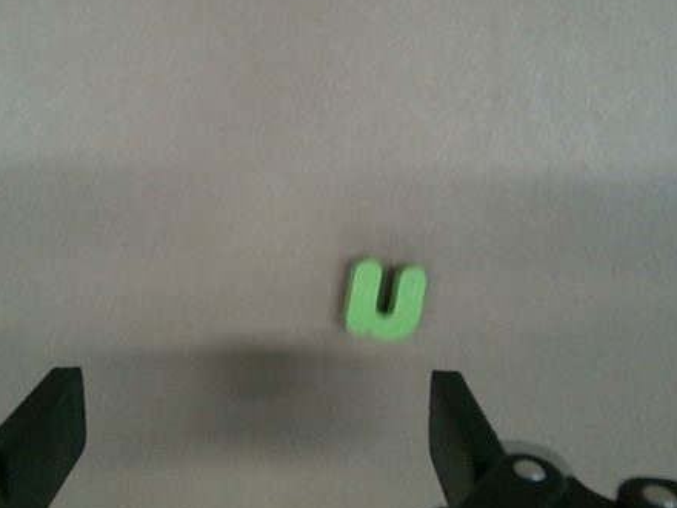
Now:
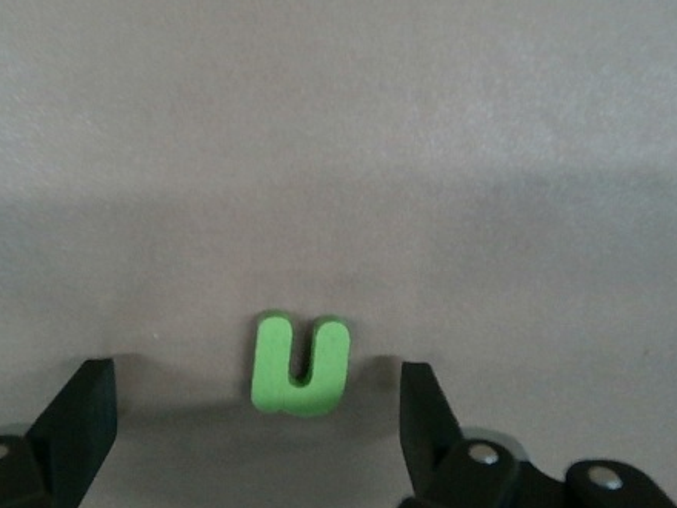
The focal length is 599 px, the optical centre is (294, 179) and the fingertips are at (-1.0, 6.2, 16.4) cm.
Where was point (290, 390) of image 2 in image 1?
[376, 318]
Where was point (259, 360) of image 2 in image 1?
[354, 293]
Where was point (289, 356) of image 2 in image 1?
[377, 291]
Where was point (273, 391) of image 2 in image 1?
[363, 318]
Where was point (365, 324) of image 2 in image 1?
[438, 273]
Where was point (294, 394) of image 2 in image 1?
[379, 322]
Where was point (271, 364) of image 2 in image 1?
[363, 296]
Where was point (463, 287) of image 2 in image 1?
[517, 250]
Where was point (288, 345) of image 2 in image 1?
[378, 282]
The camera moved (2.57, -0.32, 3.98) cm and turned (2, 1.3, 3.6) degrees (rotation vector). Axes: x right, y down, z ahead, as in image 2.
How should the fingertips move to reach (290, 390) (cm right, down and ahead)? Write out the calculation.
Same point in image 1: (376, 318)
Lens distortion: small
With the camera's turn undone = (376, 318) rotated by (-2, -1.3, -3.6) degrees = (372, 335)
Parallax in x = 372 − 290 = 82 px
Pixels from centre = 372 − 294 = 78 px
Depth = (focal length × move right − pixels from centre × move ahead) / parallax = (599 × 2.57 − 78 × 3.98) / 82 = (1539.43 − 310.44) / 82 = 1228.99 / 82 = 15.0 cm
Right of the camera = (x − centre x) × depth / focal length = (290 − 294) × 15.0 / 599 = -0.1 cm
Down from the camera = (y − centre y) × depth / focal length = (390 − 179) × 15.0 / 599 = 5.3 cm
Offset = (right, down, depth) − fingertips = (-0.1, 5.3, 15.0) − (-1.0, 6.2, 16.4) = (0.9, -0.9, -1.4) cm
Between the fingers? maybe
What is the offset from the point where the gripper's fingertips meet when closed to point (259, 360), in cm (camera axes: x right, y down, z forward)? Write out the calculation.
Same point in image 1: (354, 293)
Lens distortion: small
With the camera's turn undone = (354, 293) rotated by (-2, -1.3, -3.6) degrees = (348, 311)
Parallax in x = 348 − 259 = 89 px
Pixels from centre = 348 − 294 = 54 px
Depth = (focal length × move right − pixels from centre × move ahead) / parallax = (599 × 2.57 − 54 × 3.98) / 89 = (1539.43 − 214.92) / 89 = 1324.51 / 89 = 14.9 cm
Right of the camera = (x − centre x) × depth / focal length = (259 − 294) × 14.9 / 599 = -0.9 cm
Down from the camera = (y − centre y) × depth / focal length = (360 − 179) × 14.9 / 599 = 4.5 cm
Offset = (right, down, depth) − fingertips = (-0.9, 4.5, 14.9) − (-1.0, 6.2, 16.4) = (0.1, -1.7, -1.5) cm
Between the fingers? no
